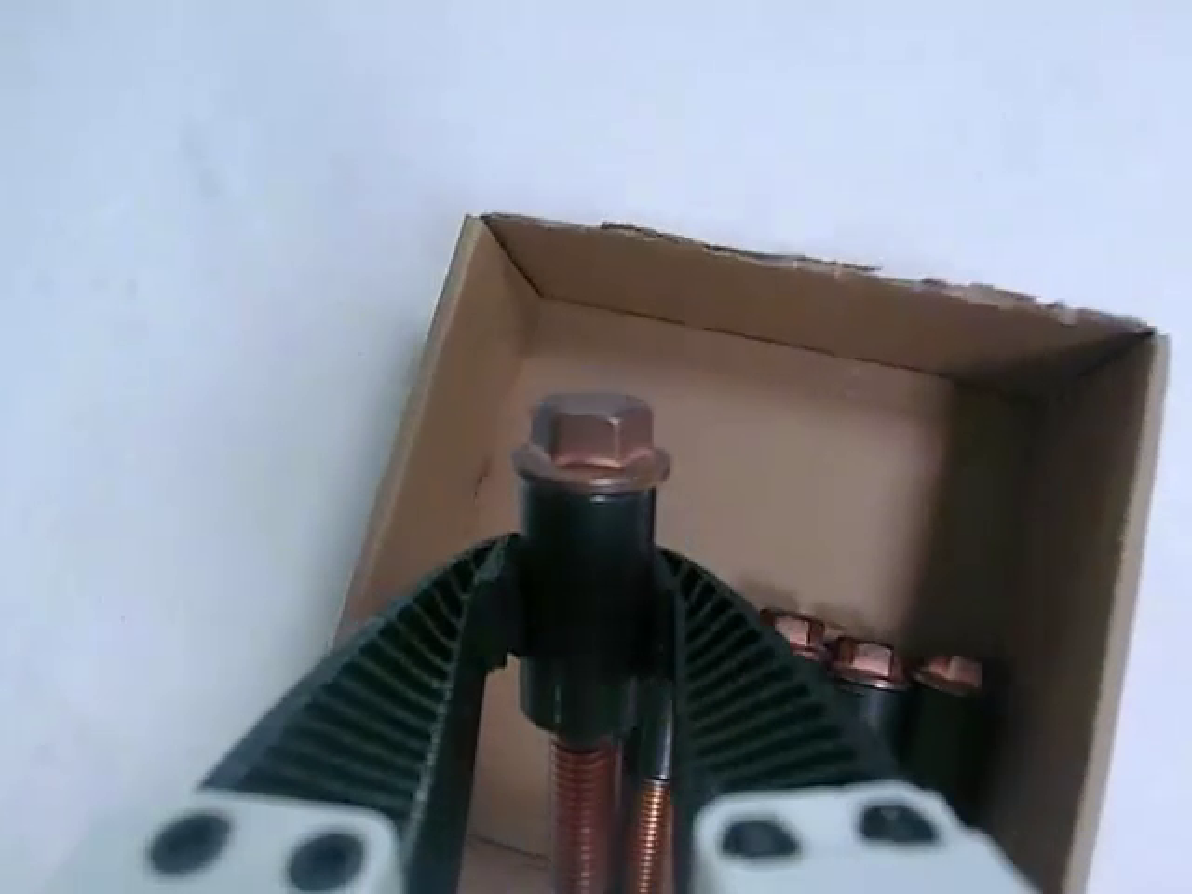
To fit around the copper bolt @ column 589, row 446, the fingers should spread 1.8 centimeters.
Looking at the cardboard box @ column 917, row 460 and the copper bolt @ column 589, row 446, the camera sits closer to the copper bolt.
